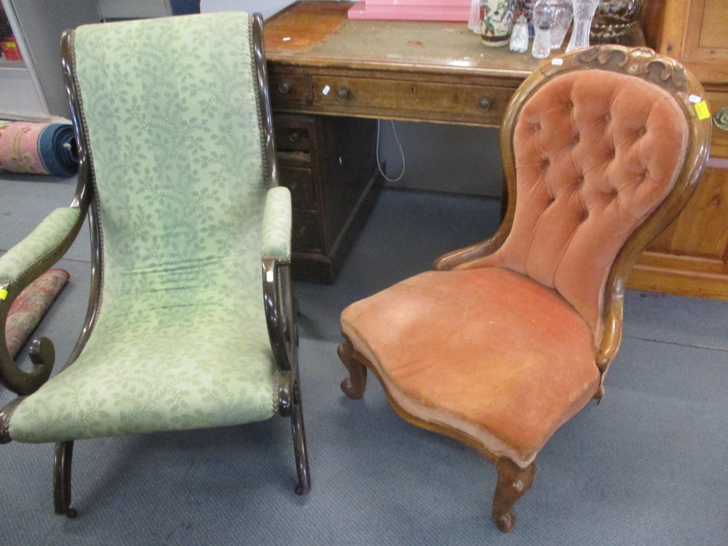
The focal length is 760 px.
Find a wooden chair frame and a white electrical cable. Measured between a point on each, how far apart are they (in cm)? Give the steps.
Wooden chair frame: pixel (621, 263), depth ≈ 147.5 cm
White electrical cable: pixel (400, 153), depth ≈ 254.3 cm
Offset across the image ≈ 54.0 cm
Depth offset = 254.3 - 147.5 = 106.8 cm
Distance = sqrt(offset across the image^2 + depth offset^2) = sqrt(54.0^2 + 106.8^2) = 119.7 cm
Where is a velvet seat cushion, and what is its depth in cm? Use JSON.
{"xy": [479, 355], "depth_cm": 145.5}
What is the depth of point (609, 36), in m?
1.755
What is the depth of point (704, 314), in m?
2.006
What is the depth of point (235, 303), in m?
1.634
